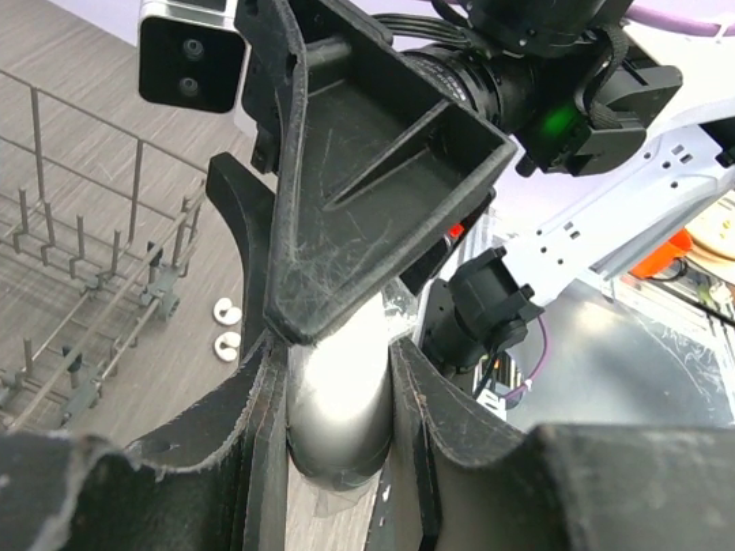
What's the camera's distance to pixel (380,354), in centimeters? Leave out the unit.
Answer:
12
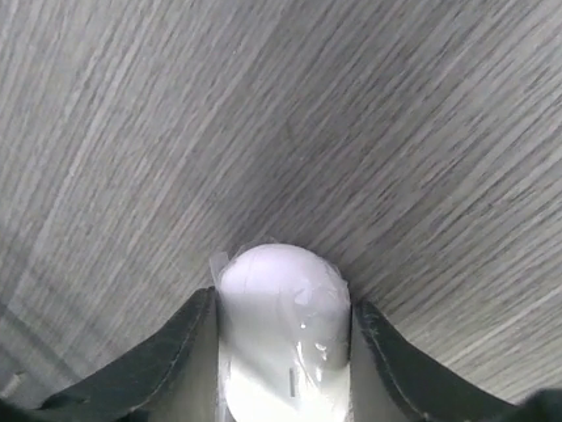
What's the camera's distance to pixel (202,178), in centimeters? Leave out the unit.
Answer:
15
